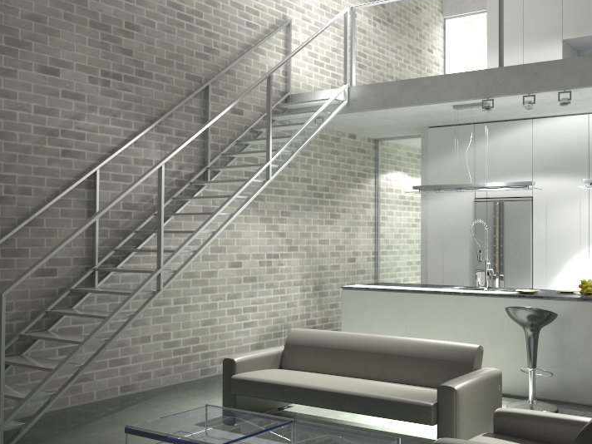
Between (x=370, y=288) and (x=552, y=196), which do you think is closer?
(x=370, y=288)

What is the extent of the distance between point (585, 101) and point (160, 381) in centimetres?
533

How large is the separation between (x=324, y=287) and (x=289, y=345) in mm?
3417

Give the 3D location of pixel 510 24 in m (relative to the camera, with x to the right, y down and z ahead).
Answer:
(3.33, -3.06, 11.21)

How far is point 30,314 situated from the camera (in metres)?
6.39

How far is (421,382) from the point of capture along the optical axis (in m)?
5.63

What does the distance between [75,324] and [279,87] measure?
392 cm

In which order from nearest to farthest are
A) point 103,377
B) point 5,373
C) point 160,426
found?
point 160,426 < point 5,373 < point 103,377

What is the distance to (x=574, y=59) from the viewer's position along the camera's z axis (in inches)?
278

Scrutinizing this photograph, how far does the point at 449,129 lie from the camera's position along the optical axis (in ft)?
31.2

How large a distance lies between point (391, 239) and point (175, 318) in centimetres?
408

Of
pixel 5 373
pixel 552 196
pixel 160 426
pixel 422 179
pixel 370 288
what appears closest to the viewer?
pixel 160 426

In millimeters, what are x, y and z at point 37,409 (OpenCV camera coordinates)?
(-2196, 1595, 6439)

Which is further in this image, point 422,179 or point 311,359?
point 422,179

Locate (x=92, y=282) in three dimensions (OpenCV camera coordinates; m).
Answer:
(-1.85, 0.55, 6.86)

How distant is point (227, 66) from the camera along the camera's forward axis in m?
8.32

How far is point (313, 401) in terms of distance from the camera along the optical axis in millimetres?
5449

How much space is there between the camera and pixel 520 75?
740cm

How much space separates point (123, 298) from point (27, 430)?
79.0 inches

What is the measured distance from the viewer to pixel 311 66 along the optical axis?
965 centimetres

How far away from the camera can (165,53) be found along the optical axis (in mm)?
7631

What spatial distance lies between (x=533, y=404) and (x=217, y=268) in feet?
11.9

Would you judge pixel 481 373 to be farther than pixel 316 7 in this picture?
No
